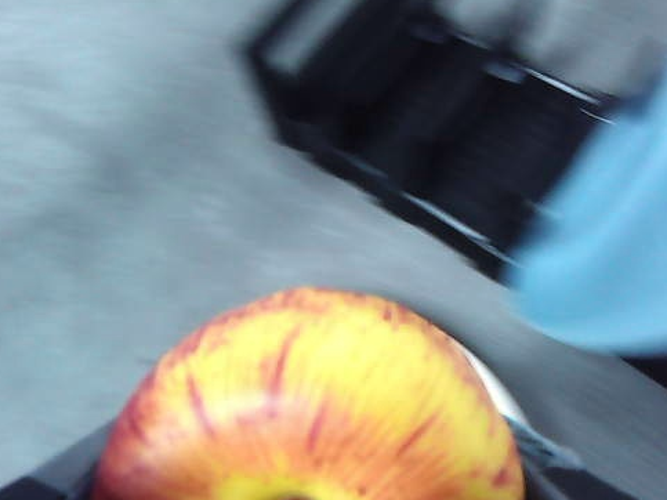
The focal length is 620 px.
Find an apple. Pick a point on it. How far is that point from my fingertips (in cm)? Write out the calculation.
Where the fingertips would meet: at (310, 419), depth ≈ 13.4 cm
Apple: at (319, 438), depth ≈ 8.1 cm
Forward = object depth − fingertip depth = 8.1 − 13.4 = -5.3 cm
Right of the fingertips ≈ 0.1 cm
Down from the fingertips ≈ -0.8 cm
Straight-line distance = √(forward² + right² + down²) = √((-5.3)² + 0.1² + (-0.8)²) = 5.4 cm
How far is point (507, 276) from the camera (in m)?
0.32
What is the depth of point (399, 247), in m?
0.35
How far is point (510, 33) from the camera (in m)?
0.35
